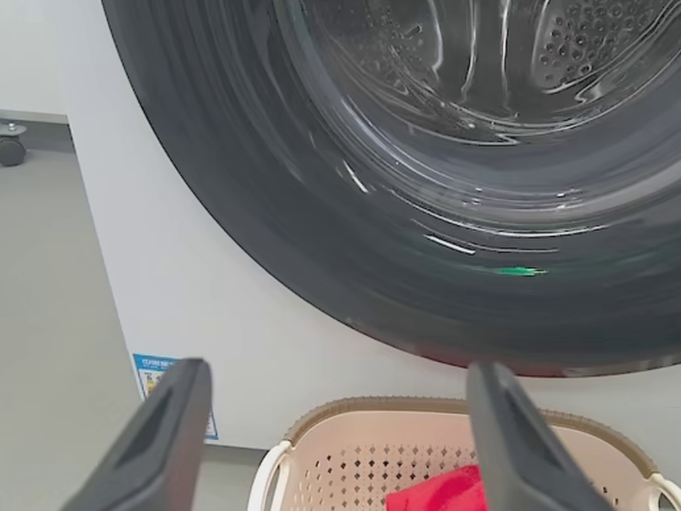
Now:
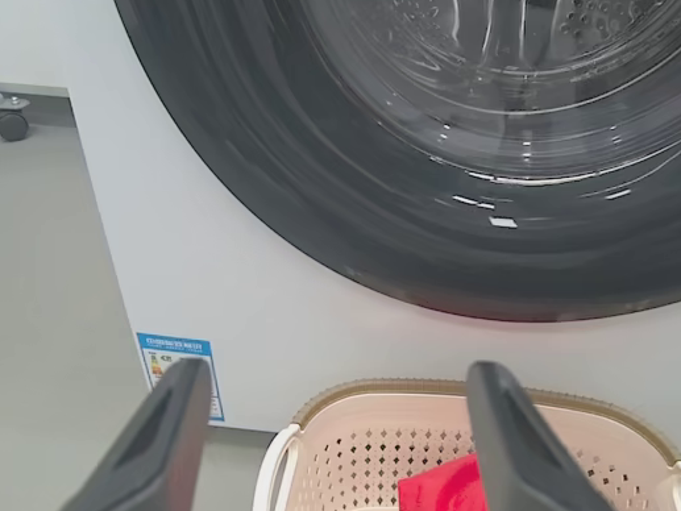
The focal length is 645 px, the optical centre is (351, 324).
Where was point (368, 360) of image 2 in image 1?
[356, 378]
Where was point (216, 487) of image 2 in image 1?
[210, 501]
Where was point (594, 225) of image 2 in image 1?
[567, 250]
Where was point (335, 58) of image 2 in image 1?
[322, 94]
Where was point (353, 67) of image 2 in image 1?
[340, 103]
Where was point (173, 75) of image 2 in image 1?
[170, 112]
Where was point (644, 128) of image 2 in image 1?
[613, 158]
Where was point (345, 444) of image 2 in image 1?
[335, 460]
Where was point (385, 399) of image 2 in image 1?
[373, 416]
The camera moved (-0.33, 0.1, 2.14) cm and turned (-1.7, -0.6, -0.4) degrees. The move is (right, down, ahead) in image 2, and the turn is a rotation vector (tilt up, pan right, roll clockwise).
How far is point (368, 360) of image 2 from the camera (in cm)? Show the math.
Same point in image 1: (356, 378)
Lens distortion: small
With the camera's turn undone = (356, 378) rotated by (1.7, 0.6, 0.4) degrees = (362, 359)
Shift in x = 362 - 368 = -6 px, too small to triangulate
Estimated depth: about 52.9 cm
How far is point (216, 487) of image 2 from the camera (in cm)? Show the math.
Same point in image 1: (210, 501)
Lens distortion: small
With the camera's turn undone = (210, 501) rotated by (1.7, 0.6, 0.4) degrees = (217, 479)
Shift in y = 479 - 487 = -8 px, too small to triangulate
Estimated depth: about 59.3 cm
